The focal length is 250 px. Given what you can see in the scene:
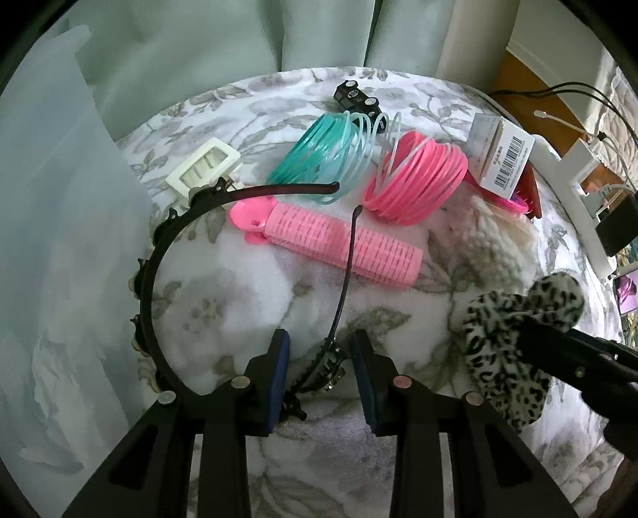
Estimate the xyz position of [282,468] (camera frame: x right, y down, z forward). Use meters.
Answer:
(-0.018, 0.099, 0.094)

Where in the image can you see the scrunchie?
(495,359)

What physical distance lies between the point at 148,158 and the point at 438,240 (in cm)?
28.2

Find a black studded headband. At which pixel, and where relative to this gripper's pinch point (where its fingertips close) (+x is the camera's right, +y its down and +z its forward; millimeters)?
(148, 279), offset (-89, -32, -23)

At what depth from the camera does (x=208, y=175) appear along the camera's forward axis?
0.144m

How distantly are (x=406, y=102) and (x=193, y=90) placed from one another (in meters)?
0.261

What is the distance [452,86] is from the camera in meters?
0.247

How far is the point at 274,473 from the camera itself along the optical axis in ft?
0.306

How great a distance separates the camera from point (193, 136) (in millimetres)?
200

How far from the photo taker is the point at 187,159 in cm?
14.4

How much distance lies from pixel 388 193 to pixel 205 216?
0.398 feet

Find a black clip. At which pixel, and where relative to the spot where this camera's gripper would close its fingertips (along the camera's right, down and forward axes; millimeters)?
[355,98], offset (33, -188, 41)

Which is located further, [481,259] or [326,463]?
[481,259]

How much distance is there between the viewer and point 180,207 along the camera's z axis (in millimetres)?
161

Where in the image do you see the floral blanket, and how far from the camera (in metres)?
(239, 303), 0.131 metres

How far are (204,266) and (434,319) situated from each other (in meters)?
0.139

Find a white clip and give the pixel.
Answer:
(203, 167)

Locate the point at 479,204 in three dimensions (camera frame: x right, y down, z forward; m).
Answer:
(0.096, -0.041, 0.117)

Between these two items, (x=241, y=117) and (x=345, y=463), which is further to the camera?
(x=241, y=117)

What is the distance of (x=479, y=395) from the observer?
0.062 meters

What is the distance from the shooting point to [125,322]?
0.125 metres

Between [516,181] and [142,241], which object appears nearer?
[516,181]

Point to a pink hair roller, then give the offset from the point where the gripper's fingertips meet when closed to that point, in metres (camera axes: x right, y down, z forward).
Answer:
(331, 243), offset (0.007, -0.050, -0.009)
